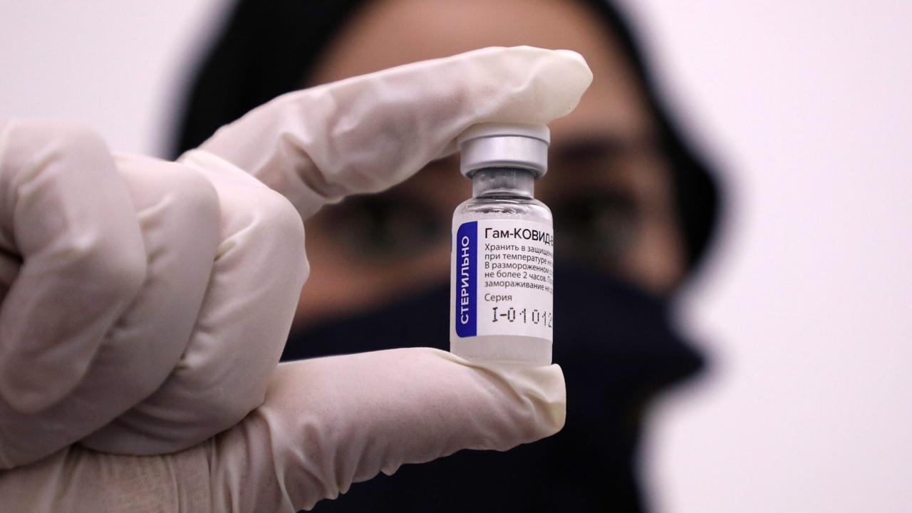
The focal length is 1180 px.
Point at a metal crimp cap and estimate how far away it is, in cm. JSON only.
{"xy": [504, 147], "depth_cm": 18.2}
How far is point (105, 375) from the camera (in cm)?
16.0
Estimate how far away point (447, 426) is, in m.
0.182
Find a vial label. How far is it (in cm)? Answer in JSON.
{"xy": [504, 278], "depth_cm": 17.6}
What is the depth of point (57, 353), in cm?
15.5
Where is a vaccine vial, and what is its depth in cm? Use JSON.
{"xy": [502, 249], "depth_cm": 17.6}
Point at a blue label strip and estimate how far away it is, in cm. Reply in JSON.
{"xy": [466, 278], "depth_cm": 17.9}
